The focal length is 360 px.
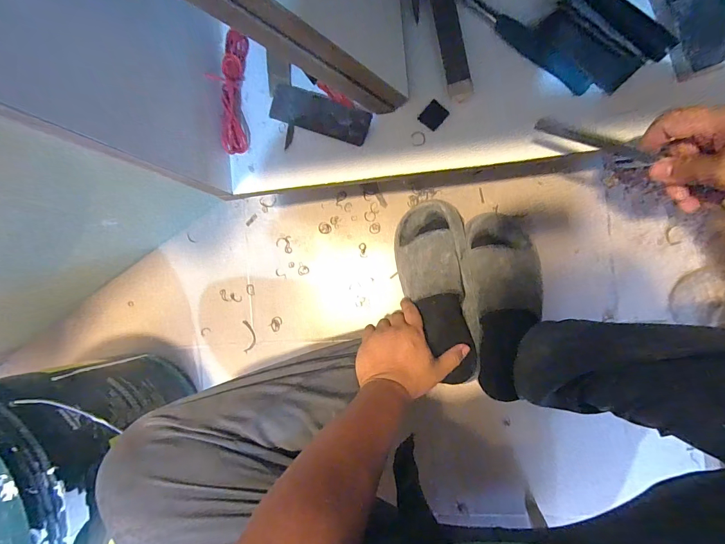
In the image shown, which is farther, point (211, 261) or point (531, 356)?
point (211, 261)

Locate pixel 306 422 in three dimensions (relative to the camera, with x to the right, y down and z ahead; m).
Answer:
(-0.067, 0.178, 0.427)

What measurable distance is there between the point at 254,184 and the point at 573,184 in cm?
48.4

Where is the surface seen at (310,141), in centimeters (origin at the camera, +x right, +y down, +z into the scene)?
(-6.6, -16.6, 46.1)

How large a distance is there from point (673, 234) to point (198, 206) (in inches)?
30.60

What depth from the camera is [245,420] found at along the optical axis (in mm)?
403

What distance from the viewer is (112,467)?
0.369 metres

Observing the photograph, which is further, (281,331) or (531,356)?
(281,331)

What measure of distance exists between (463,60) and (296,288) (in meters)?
0.422

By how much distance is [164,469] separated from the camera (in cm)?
36.5

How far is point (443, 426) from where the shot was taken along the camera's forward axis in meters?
0.606

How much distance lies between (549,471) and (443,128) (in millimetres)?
549

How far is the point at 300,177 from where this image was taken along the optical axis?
0.461 meters

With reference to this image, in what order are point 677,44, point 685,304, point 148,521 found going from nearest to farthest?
point 148,521 < point 677,44 < point 685,304

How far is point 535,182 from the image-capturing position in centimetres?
57.9

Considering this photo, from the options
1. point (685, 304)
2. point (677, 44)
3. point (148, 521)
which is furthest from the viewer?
point (685, 304)

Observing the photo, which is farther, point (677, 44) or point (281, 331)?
point (281, 331)

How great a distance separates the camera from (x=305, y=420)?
427 millimetres

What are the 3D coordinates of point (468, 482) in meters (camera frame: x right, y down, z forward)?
(0.177, 0.350, 0.600)

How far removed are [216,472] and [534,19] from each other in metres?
0.605

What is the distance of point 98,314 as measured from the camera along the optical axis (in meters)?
0.682

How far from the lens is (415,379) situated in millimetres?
445

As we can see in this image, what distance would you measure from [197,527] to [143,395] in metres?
0.260
